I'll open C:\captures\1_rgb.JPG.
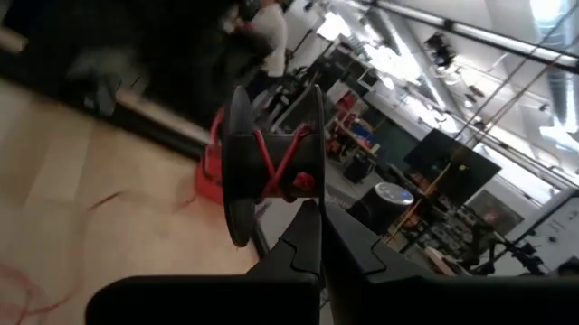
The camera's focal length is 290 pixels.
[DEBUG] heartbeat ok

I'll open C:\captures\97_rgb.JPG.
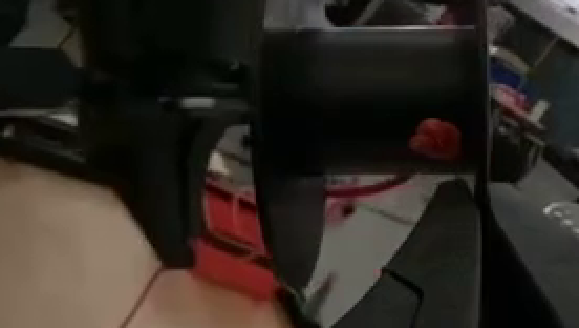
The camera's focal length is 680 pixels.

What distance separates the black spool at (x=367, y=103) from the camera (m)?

0.124 metres

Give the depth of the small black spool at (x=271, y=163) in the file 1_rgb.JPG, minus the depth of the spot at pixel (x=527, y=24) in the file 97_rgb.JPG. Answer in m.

-4.650 metres

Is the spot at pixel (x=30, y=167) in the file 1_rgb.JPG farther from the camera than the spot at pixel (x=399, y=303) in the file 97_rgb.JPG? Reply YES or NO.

YES

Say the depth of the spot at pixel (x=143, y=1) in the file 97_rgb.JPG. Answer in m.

0.331 metres

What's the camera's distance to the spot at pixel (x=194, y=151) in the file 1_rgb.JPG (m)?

0.645 metres

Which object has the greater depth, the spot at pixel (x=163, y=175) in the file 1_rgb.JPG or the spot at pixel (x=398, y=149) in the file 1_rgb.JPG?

the spot at pixel (x=398, y=149) in the file 1_rgb.JPG

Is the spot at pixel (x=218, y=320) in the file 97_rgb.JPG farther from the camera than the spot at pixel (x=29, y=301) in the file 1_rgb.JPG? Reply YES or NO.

YES

